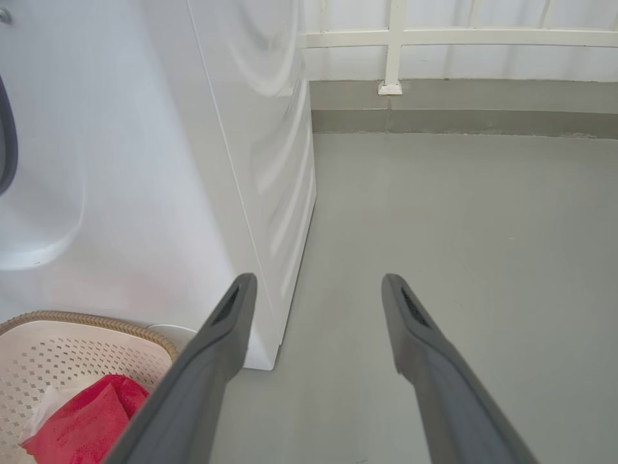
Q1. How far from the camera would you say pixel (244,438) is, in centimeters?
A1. The depth is 39.6cm.

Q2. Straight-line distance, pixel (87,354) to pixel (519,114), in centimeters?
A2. Roughly 116.0cm in a straight line.

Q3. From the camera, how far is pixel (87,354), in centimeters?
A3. I'd estimate 42.6cm.

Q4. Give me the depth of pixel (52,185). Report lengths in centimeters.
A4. 27.8cm, roughly.

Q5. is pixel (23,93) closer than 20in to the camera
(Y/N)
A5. Y.

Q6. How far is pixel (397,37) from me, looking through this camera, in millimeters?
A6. Maybe 954mm.

